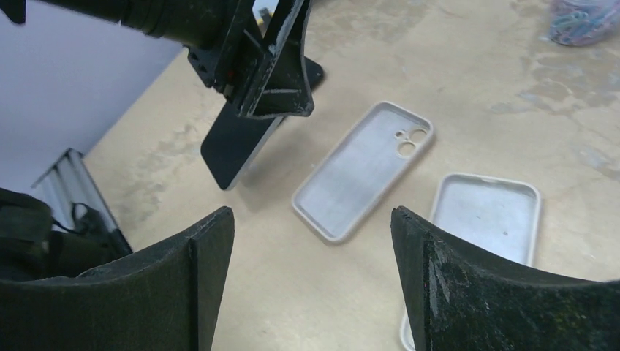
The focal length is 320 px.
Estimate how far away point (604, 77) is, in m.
0.269
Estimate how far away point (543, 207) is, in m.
0.245
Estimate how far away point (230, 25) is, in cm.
20.5
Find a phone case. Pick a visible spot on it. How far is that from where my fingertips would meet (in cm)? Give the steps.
Where the fingertips would meet: pixel (312, 213), depth ~ 15.0 cm
Phone case: pixel (386, 142), depth ~ 32.3 cm
Forward = object depth - fingertip depth = 32.3 - 15.0 = 17.3 cm
Right of the fingertips ~ 7.3 cm
Down from the fingertips ~ -5.4 cm
Total distance = sqrt(forward**2 + right**2 + down**2) = sqrt(17.3**2 + 7.3**2 + (-5.4)**2) = 19.5 cm
